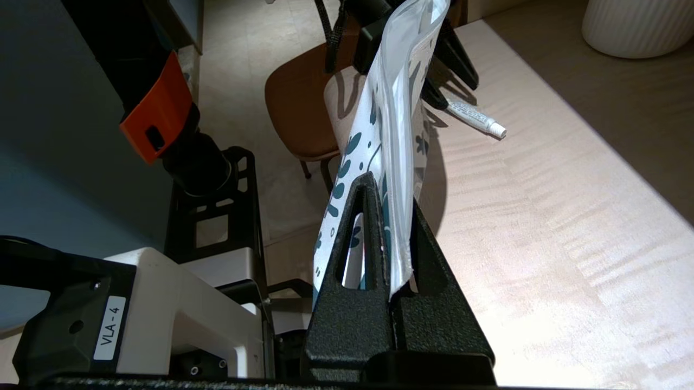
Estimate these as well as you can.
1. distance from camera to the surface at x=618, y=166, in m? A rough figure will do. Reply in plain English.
Measured from the camera, the surface at x=618, y=166 is 0.28 m away.
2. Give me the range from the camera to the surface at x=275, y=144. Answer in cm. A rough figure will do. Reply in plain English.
The surface at x=275, y=144 has a depth from the camera of 162 cm.
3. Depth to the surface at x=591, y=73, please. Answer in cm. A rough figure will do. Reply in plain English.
The z-distance from the camera to the surface at x=591, y=73 is 34 cm.
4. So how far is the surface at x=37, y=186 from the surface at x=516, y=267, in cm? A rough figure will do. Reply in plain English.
The distance separating the surface at x=37, y=186 and the surface at x=516, y=267 is roughly 106 cm.
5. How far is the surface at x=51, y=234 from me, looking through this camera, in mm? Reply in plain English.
The camera is separated from the surface at x=51, y=234 by 917 mm.
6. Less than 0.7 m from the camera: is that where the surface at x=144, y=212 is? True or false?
false
